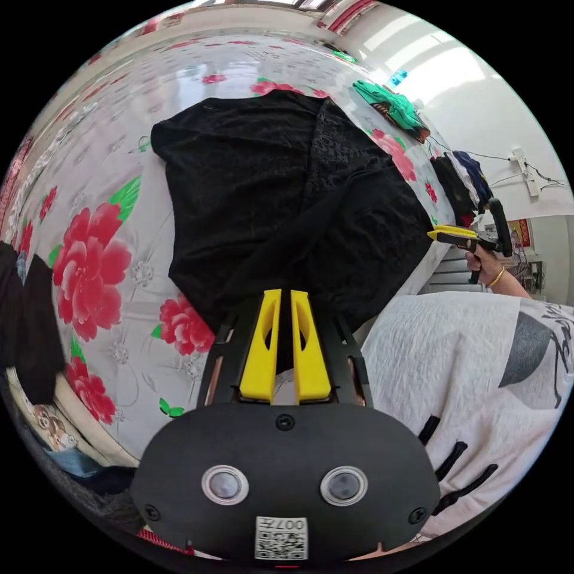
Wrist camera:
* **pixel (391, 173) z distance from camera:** 28.4 centimetres.
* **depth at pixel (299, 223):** 19.6 centimetres.
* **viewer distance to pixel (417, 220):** 30.8 centimetres.
